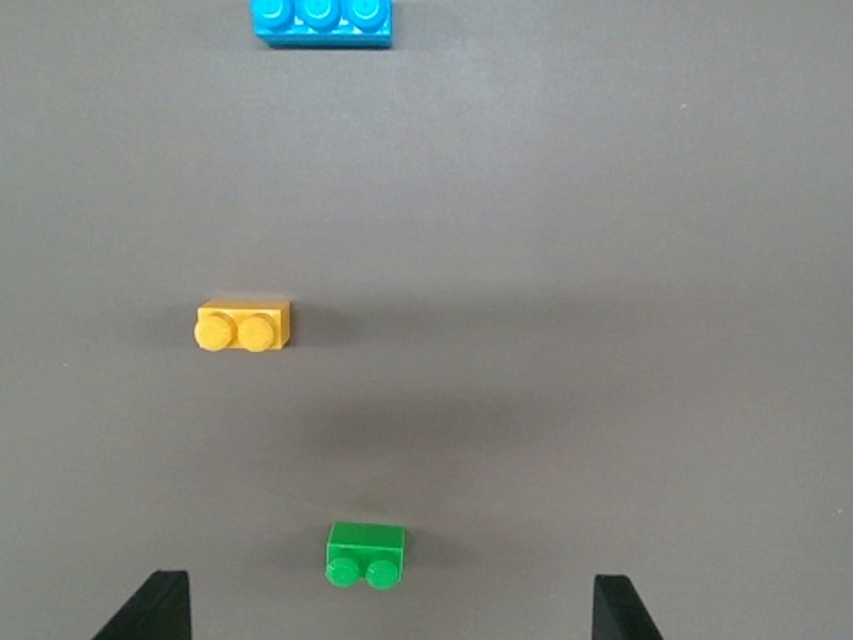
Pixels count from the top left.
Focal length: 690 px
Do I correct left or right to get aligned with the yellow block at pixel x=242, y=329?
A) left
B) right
A
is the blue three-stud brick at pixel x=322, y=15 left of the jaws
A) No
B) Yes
B
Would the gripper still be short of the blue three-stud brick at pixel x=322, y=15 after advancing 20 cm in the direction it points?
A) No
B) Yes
B
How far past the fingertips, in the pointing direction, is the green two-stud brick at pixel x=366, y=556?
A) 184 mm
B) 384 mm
B
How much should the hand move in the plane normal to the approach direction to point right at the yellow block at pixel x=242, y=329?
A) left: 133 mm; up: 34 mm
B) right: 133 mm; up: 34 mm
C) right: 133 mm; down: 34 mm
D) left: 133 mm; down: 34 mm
A
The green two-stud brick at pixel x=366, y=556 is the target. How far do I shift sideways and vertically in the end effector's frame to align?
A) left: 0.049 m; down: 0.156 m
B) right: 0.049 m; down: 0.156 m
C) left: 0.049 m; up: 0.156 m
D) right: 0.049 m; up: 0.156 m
A
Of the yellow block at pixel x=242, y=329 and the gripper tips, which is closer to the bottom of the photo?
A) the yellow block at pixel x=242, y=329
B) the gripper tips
B
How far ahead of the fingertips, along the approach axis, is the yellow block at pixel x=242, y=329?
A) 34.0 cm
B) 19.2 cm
A
